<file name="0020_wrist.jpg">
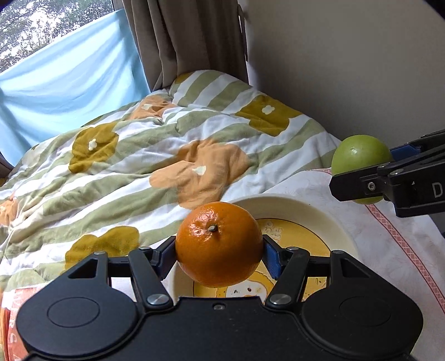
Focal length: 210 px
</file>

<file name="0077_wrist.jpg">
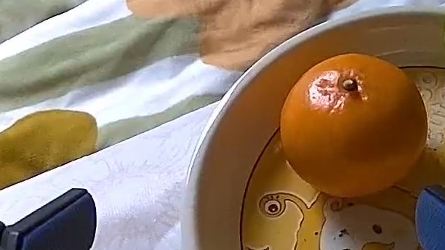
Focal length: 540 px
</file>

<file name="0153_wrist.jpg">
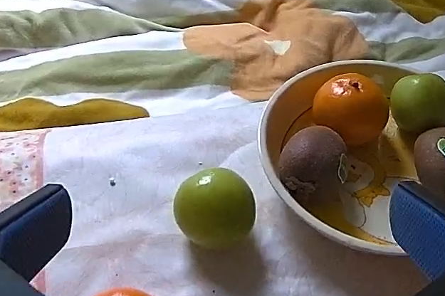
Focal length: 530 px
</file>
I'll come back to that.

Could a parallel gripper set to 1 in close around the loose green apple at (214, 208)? no
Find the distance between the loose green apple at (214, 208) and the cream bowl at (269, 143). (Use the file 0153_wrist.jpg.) Roughly 3.3 in in a straight line.
